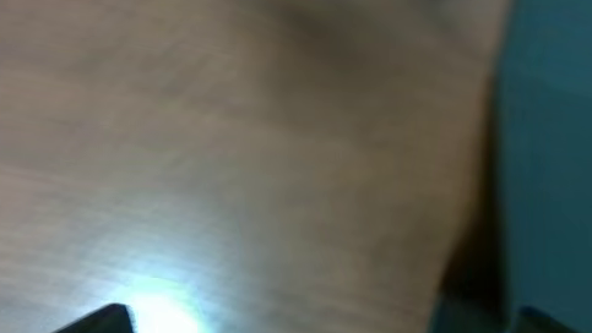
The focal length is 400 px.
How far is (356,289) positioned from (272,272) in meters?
0.060

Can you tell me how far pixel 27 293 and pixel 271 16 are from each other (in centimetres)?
23.2

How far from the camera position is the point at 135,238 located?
25.8cm

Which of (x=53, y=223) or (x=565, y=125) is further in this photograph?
(x=565, y=125)

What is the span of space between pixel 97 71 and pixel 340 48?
0.154 metres

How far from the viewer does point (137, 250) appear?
0.846ft

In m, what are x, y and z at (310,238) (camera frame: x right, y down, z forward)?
(0.011, 0.049, 0.271)

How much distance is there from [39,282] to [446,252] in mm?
271

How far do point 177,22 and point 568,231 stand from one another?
28.6 centimetres

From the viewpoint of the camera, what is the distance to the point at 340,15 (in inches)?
10.70

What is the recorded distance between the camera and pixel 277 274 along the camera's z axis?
0.269 meters

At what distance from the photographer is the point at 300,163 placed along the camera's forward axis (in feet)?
0.885

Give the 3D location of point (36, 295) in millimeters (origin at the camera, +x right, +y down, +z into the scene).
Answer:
(-161, 80, 251)

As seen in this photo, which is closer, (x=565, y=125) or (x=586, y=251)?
(x=586, y=251)

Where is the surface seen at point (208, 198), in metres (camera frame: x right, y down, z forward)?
(-0.056, 0.021, 0.263)

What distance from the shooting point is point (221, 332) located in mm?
265

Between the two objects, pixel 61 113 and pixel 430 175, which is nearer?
pixel 61 113

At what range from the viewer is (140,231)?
0.258 m

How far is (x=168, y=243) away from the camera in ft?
0.853

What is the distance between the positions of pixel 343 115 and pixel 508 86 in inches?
4.97

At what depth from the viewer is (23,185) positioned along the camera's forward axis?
0.250 metres
